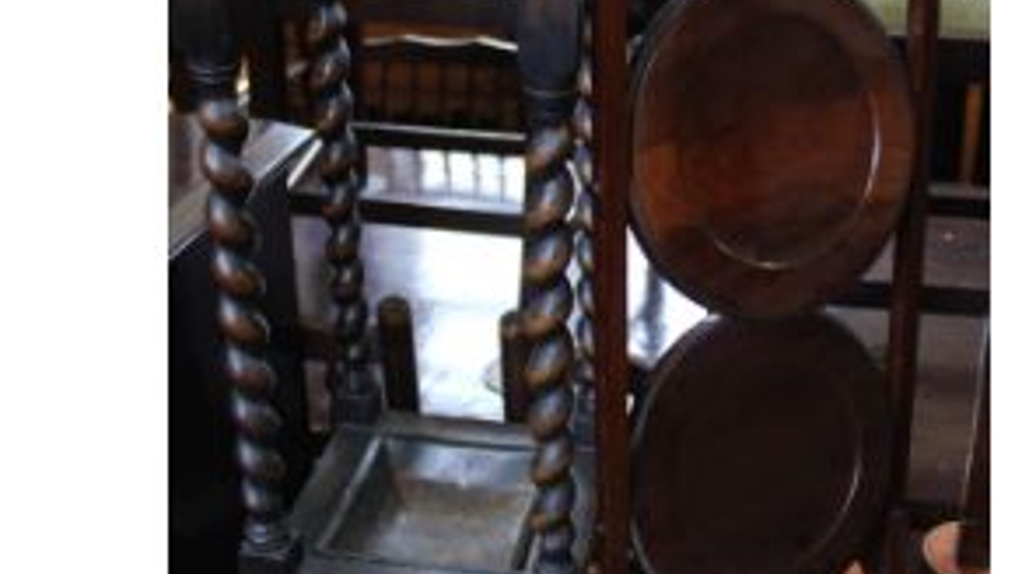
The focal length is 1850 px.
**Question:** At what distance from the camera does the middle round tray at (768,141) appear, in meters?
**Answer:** 1.29

